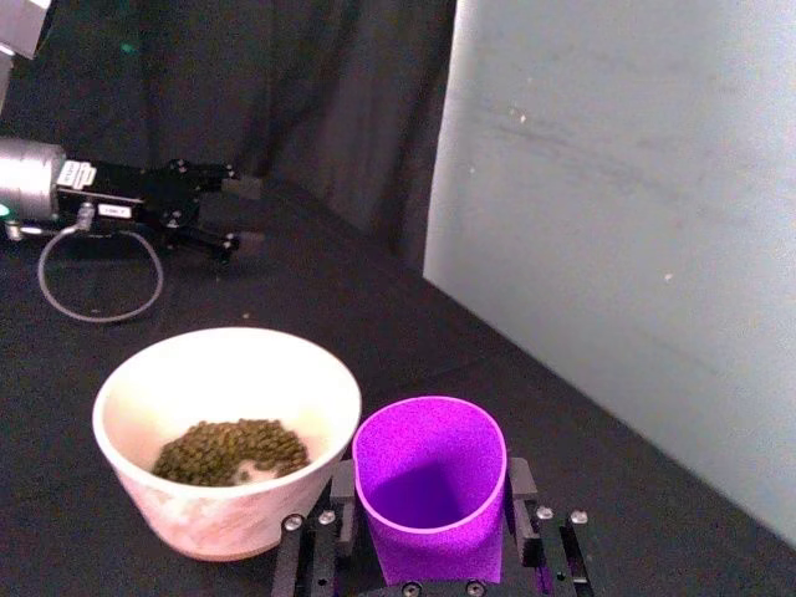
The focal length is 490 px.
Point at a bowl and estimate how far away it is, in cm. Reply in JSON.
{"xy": [225, 373], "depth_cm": 31.6}
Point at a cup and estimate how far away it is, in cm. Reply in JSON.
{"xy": [429, 453], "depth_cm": 17.4}
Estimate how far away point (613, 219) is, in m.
0.71
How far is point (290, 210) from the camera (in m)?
0.76
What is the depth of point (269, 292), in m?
0.53
